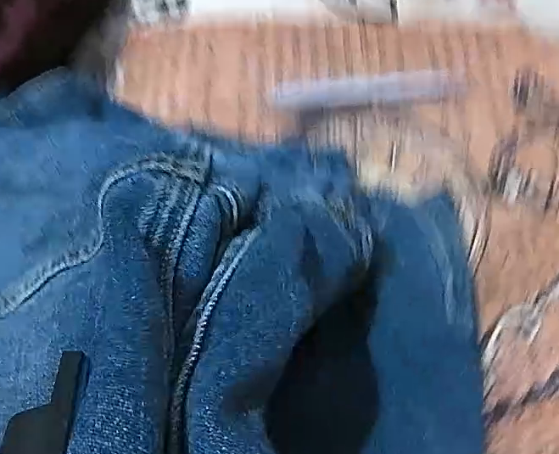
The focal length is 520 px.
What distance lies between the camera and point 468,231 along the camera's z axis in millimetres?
230

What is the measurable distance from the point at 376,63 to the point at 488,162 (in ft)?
0.280

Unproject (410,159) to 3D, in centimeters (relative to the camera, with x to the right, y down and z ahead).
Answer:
(7.0, -3.4, 26.8)

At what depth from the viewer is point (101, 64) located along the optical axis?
1.062 ft

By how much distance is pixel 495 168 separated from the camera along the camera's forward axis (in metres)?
0.250

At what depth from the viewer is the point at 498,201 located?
23.5 centimetres

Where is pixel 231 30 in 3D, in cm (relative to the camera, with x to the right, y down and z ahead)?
(-2.4, -12.0, 30.7)

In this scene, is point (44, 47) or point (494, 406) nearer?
point (494, 406)

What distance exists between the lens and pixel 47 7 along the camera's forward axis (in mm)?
287

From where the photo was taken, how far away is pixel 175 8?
320mm

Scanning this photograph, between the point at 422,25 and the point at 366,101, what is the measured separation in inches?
2.72

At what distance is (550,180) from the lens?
22.4cm

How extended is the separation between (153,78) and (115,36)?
2.08 inches

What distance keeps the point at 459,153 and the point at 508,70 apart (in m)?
0.069

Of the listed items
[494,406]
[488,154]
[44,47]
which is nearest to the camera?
[494,406]

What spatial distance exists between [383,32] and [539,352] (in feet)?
0.670

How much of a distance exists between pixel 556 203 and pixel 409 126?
95 millimetres

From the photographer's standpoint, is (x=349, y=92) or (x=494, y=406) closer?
(x=494, y=406)

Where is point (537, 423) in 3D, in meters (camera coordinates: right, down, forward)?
(0.092, 0.062, 0.154)

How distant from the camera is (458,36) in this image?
0.292 meters

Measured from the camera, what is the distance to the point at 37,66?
11.79 inches

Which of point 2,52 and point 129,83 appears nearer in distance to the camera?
point 2,52

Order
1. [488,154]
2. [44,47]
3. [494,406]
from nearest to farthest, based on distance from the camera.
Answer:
[494,406]
[488,154]
[44,47]
